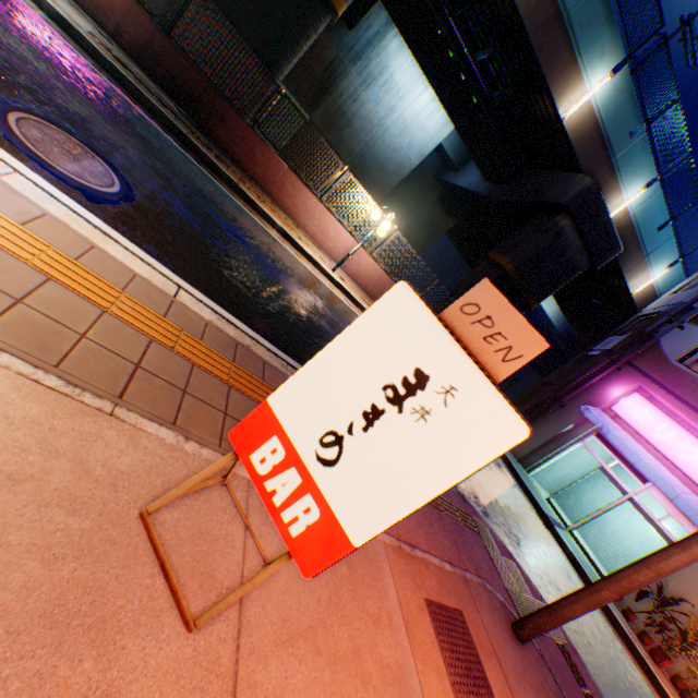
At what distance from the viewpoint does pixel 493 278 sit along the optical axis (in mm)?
15414

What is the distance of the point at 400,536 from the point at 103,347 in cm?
305

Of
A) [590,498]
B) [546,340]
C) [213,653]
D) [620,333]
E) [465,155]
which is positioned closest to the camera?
[213,653]

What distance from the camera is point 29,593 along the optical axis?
125 cm

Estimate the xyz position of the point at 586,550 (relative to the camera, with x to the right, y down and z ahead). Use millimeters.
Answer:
(8793, 7459, 12938)

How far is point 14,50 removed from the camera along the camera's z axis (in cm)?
449

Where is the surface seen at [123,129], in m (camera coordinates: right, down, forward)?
(-3.63, -3.54, 5.63)

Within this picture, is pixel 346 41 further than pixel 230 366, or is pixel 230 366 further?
pixel 346 41

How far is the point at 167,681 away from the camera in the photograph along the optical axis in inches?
54.3

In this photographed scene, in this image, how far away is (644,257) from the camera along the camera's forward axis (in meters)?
17.0

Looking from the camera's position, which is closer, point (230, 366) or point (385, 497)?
point (385, 497)

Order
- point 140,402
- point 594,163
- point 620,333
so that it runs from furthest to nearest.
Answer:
point 620,333 → point 594,163 → point 140,402

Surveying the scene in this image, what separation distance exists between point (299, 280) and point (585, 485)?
15.7 m

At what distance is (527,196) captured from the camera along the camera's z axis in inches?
618

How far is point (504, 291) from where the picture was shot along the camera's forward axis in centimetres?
1584

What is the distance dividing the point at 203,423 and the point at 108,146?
4605 mm

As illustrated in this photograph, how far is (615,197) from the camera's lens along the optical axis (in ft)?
49.3

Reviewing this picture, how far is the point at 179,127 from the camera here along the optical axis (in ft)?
25.3

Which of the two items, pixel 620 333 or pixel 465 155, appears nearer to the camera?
pixel 620 333

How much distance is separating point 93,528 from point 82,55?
8878 mm

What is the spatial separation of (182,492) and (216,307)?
2739 millimetres

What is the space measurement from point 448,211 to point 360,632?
85.0 feet

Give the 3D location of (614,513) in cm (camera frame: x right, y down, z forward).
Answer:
(1077, 666, 1416)
